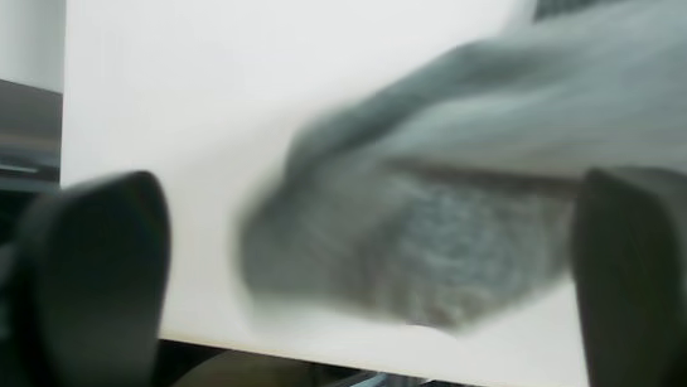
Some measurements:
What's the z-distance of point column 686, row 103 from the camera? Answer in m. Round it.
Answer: ~0.19 m
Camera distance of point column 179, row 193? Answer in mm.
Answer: ~284 mm
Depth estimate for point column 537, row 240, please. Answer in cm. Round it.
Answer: ~21 cm
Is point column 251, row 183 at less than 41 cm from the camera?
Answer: yes
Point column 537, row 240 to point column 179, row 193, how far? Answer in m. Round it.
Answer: ~0.15 m
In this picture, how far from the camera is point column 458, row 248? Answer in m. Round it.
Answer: ~0.22 m
